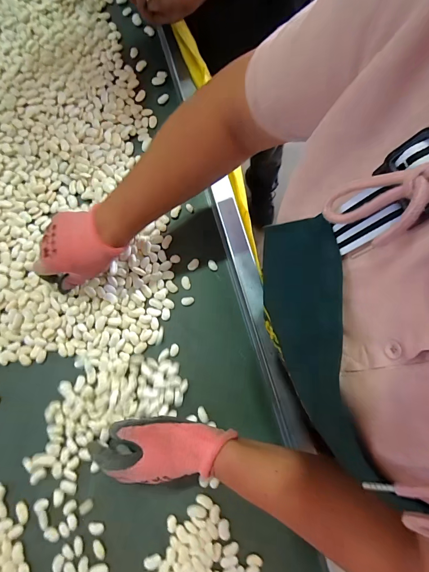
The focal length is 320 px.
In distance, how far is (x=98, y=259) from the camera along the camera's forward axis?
1.283 ft

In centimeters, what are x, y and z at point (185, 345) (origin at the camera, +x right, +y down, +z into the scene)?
(-4.3, 8.8, 46.8)

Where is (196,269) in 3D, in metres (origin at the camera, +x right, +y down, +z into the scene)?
(-0.028, -0.026, 0.488)

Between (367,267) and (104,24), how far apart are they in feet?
2.152

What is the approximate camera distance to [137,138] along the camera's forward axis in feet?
1.720

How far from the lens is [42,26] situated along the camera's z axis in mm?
536

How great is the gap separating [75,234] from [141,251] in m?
0.117

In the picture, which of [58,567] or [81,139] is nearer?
[58,567]

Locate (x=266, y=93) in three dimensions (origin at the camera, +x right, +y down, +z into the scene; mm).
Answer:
(44, -164, 269)

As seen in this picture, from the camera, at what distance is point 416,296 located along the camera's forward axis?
186mm

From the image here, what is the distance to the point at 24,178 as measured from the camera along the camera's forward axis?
19.75 inches

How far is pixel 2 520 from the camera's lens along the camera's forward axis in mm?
417

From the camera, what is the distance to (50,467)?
430mm

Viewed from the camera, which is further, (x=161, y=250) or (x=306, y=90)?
(x=161, y=250)

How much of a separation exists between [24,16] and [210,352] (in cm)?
65.4

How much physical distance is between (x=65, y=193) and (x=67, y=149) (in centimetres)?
7.5

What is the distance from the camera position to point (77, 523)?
0.419 metres

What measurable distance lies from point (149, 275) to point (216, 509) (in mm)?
334

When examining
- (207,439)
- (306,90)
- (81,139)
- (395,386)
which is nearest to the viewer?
(395,386)

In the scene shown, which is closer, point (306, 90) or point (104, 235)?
point (306, 90)

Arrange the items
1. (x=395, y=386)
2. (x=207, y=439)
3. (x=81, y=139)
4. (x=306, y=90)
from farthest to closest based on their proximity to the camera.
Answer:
1. (x=81, y=139)
2. (x=207, y=439)
3. (x=306, y=90)
4. (x=395, y=386)

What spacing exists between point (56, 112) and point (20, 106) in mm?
58

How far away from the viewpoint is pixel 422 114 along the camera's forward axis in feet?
0.559
